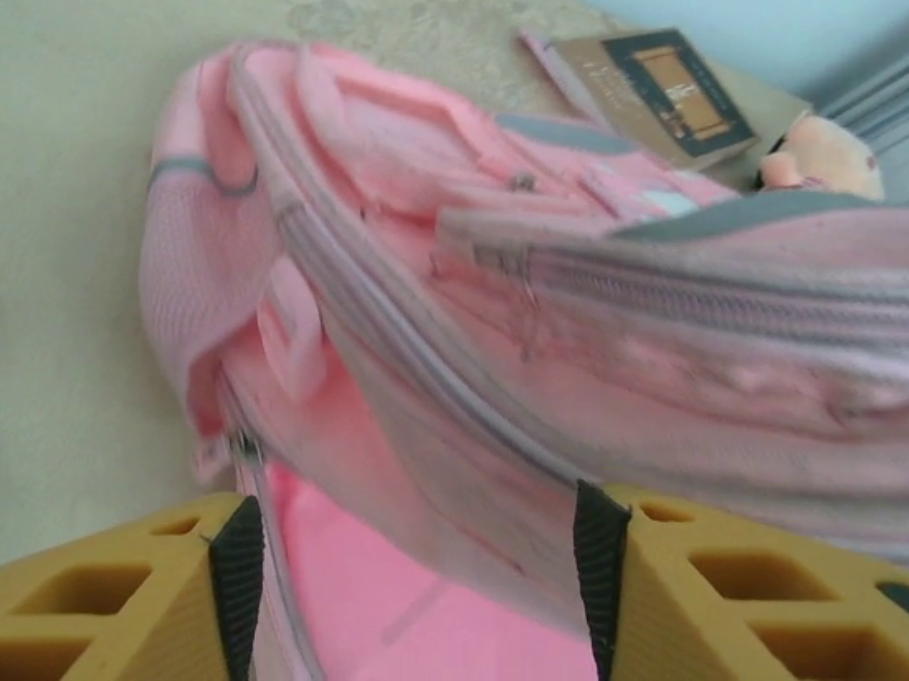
what's the side-to-side gap from the fingers to the student bag located at (547, 318) -> right: 33 mm
If the hand keeps moving straight where it points, how far until the fingertips are level with the student bag located at (547, 318)? -> 71 mm
